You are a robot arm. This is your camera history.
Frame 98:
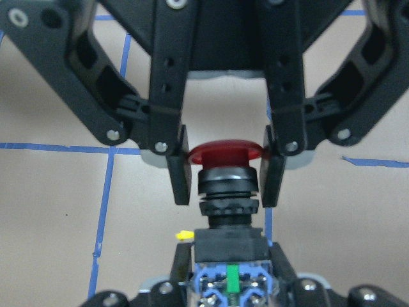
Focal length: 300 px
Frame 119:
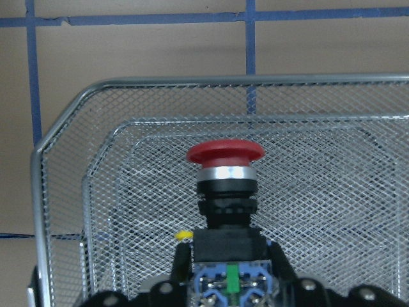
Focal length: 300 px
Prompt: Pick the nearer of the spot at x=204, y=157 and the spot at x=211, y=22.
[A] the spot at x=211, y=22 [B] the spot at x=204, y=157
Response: B

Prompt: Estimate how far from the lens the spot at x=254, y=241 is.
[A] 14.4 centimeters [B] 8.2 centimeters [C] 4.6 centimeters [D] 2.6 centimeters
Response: A

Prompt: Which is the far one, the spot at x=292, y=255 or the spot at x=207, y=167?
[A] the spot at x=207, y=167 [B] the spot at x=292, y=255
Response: B

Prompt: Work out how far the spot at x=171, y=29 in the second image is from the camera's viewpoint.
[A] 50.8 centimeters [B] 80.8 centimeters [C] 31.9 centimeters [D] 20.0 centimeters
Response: C

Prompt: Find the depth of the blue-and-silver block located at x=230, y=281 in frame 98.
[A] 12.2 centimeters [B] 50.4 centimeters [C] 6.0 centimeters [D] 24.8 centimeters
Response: A

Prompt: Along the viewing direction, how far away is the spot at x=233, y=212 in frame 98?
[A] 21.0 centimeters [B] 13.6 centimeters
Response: B

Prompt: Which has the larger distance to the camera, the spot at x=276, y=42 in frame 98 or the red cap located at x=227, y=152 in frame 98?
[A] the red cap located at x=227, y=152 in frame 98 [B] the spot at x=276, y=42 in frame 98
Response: A

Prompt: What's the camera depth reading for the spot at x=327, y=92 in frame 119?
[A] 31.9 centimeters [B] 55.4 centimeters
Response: A

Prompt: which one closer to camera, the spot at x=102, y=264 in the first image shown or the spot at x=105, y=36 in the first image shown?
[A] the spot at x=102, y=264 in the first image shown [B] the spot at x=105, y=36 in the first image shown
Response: A

